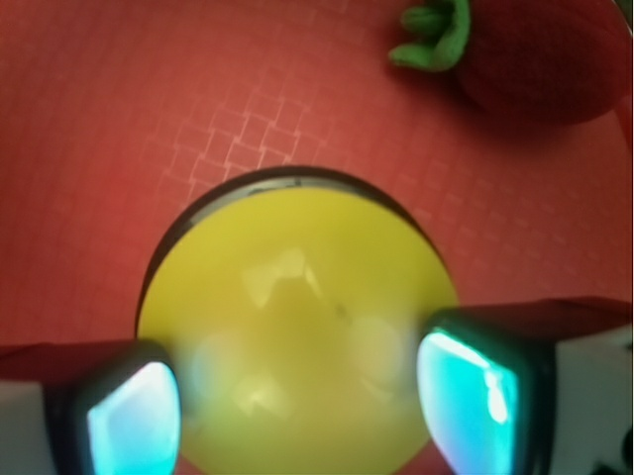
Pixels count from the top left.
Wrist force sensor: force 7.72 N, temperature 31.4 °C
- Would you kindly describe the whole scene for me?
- A round, glossy yellow object with a dark rim sits on a red surface, with two gripper fingers with glowing bluish-green tips on either side of it. Near the top right corner there is a dark red item with a green, stem-like top.
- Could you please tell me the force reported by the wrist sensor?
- 7.72 N
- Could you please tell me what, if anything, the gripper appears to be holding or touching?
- Possibly the round yellow object between its fingers; contact isn't clear.
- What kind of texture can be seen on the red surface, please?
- A woven, grid-like texture.
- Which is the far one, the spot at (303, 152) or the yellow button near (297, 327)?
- The spot at (303, 152)
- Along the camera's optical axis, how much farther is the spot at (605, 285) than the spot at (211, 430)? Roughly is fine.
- 4 cm
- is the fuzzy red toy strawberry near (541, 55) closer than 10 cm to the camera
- Yep
